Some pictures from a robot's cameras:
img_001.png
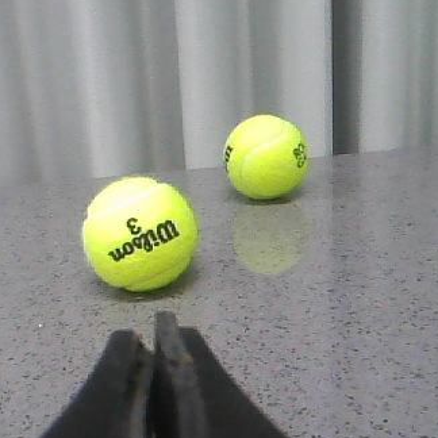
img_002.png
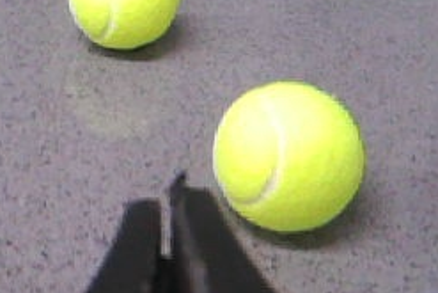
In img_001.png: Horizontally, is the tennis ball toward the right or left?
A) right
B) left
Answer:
B
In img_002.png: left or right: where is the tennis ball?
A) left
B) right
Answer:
B
